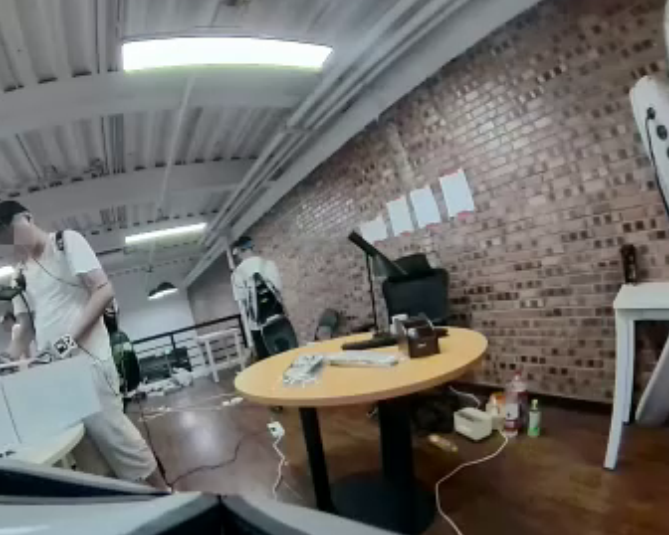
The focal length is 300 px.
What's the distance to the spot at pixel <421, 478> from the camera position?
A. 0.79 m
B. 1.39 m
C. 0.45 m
B
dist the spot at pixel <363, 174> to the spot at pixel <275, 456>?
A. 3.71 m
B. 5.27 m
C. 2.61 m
C
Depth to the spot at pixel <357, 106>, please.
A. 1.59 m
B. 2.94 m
B
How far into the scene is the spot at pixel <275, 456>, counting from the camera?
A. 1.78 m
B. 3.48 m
A
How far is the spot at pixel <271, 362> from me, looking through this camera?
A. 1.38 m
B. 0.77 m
A
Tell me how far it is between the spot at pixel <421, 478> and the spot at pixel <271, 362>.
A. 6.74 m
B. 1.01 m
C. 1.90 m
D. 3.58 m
B
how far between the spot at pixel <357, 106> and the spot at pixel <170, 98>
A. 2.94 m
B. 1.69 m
B
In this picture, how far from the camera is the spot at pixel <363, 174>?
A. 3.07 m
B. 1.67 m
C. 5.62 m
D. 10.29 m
A
